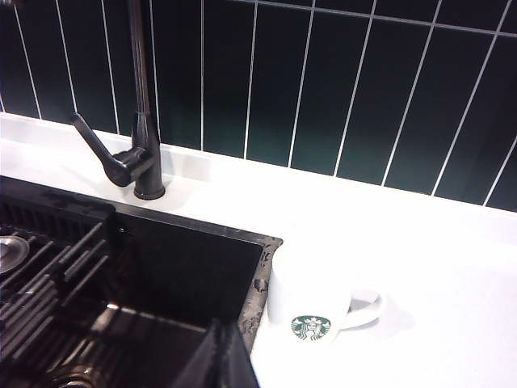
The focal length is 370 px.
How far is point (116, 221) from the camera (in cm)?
55.9
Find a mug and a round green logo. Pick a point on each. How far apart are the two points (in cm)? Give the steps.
Mug: pixel (311, 304), depth ~ 34.4 cm
Round green logo: pixel (311, 326), depth ~ 36.2 cm
Difference in the image plane ~ 2.8 cm
Depth difference = 36.2 - 34.4 = 1.8 cm
Distance = sqrt(difference in the image plane**2 + depth difference**2) = sqrt(2.8**2 + 1.8**2) = 3.3 cm
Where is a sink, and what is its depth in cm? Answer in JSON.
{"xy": [194, 267], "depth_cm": 57.0}
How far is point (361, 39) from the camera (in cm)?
49.6
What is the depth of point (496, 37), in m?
0.459
